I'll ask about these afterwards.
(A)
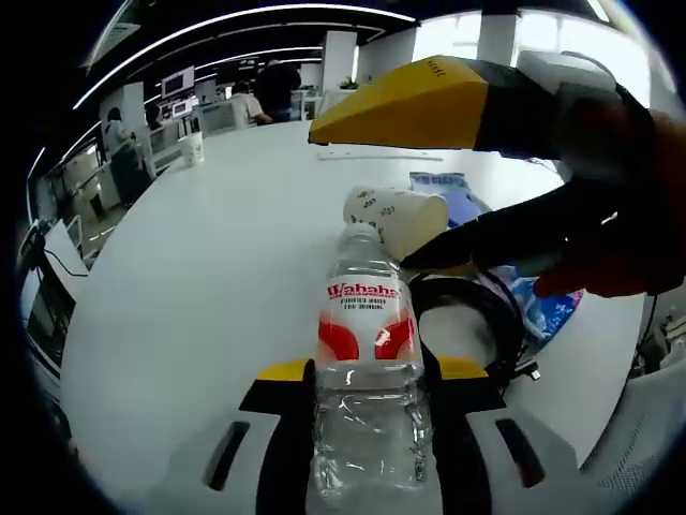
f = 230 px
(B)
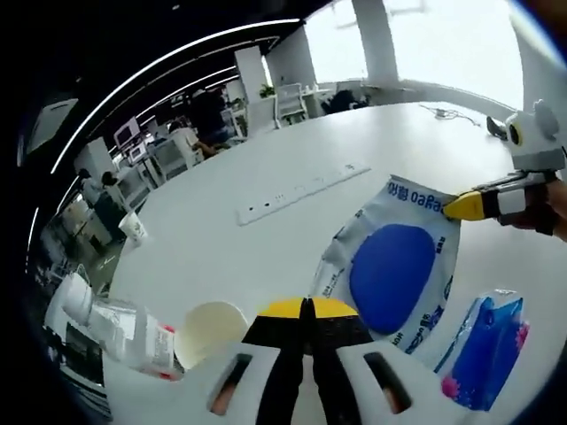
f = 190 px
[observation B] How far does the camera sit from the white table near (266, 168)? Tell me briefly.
Somewhere near 49.6 cm.

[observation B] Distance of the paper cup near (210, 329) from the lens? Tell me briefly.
Maybe 12.1 cm.

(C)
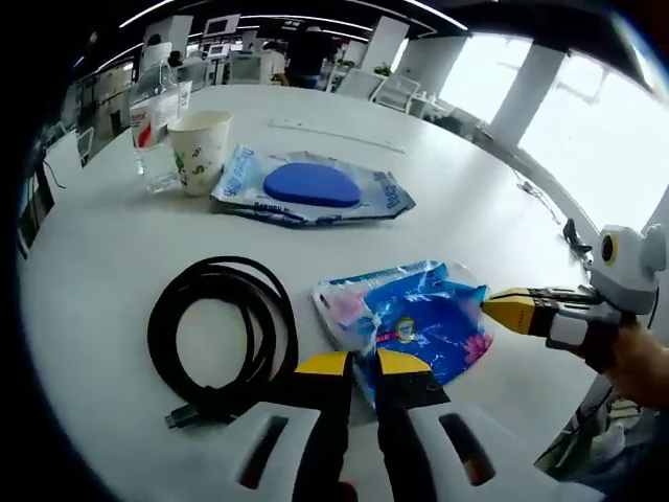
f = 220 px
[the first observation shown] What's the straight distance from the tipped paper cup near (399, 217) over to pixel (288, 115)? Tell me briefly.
My estimate is 257.5 cm.

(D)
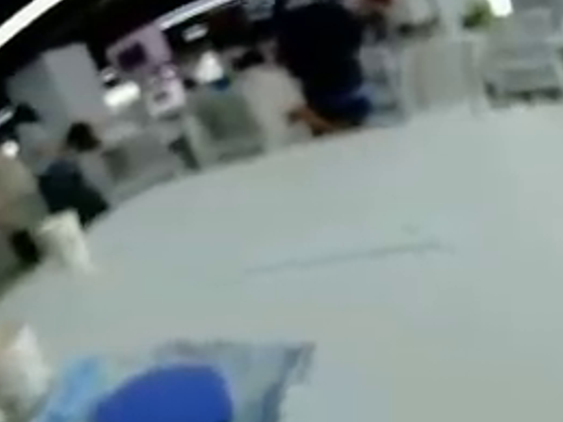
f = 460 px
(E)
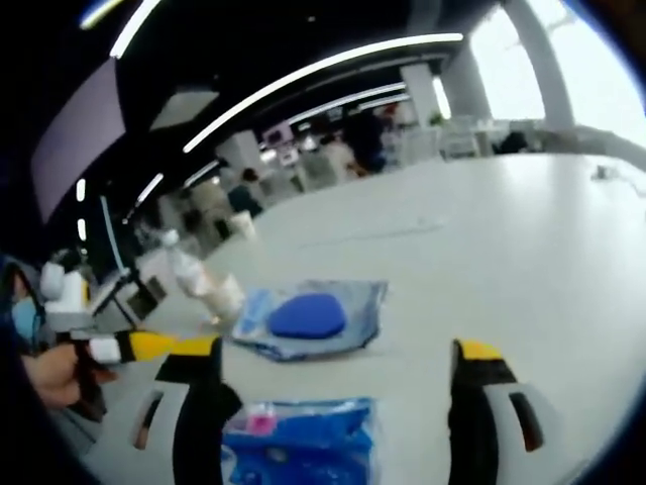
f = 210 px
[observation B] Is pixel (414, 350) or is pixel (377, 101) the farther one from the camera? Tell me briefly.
Pixel (377, 101), it's more distant.

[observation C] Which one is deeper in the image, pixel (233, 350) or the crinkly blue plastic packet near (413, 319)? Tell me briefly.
Farther: the crinkly blue plastic packet near (413, 319)

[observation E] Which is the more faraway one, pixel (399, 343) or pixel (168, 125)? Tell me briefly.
Pixel (168, 125) lies farther out.

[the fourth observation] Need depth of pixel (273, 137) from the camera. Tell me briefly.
Estimated at 261.8 cm.

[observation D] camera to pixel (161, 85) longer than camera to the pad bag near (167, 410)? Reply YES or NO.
YES

